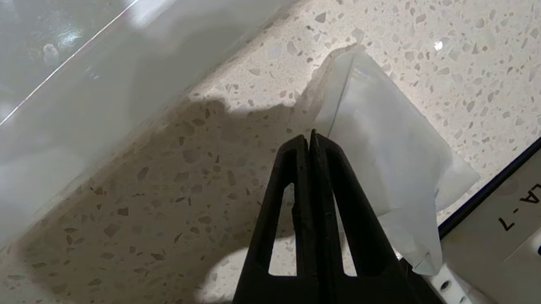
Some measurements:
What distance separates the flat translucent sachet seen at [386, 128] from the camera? 154 millimeters
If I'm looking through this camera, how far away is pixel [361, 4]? 144 millimeters
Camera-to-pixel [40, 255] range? 133 millimeters
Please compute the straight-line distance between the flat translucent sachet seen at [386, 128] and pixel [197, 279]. 93 millimeters
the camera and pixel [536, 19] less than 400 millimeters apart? Yes
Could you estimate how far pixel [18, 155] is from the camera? 230 millimeters
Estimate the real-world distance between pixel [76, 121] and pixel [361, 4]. 173 millimeters
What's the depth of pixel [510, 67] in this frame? 177 millimeters
